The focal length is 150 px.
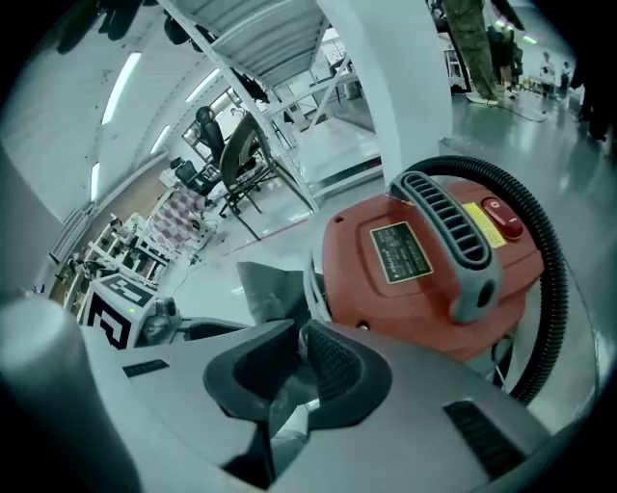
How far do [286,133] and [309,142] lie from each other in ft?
4.16

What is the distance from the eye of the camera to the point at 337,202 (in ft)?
2.83

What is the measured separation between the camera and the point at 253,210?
1.41 meters

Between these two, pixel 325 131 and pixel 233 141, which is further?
pixel 325 131

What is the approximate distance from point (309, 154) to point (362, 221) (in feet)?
3.93

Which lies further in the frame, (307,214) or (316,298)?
(307,214)

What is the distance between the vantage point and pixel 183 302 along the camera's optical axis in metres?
1.16

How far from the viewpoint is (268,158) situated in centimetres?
74.5

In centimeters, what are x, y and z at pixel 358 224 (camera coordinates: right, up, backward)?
(5.4, 2.5, -15.1)

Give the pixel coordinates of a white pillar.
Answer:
[395, 87]

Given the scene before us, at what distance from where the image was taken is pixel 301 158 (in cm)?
111.3

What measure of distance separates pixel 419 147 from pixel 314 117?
1.480 ft

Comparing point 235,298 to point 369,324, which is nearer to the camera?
point 369,324

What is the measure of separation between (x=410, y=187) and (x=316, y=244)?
660mm

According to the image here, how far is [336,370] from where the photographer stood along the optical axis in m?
0.07

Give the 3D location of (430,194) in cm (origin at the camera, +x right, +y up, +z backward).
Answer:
(9.8, 4.3, -9.2)

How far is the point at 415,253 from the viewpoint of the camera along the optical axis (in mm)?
108

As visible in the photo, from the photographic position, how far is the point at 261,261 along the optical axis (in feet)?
2.96
